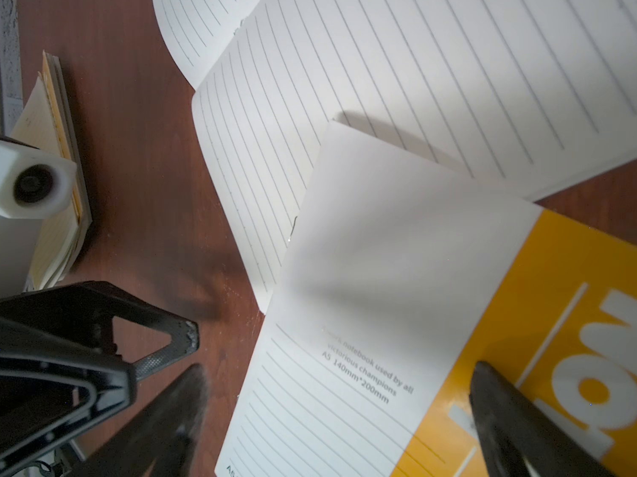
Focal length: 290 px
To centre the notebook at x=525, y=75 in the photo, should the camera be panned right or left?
Right
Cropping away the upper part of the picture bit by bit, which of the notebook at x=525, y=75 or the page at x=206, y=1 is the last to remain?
The notebook
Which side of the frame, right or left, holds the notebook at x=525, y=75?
Right
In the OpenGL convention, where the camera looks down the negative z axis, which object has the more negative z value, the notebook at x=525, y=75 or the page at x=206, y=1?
The page
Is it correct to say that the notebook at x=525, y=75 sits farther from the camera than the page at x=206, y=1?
No
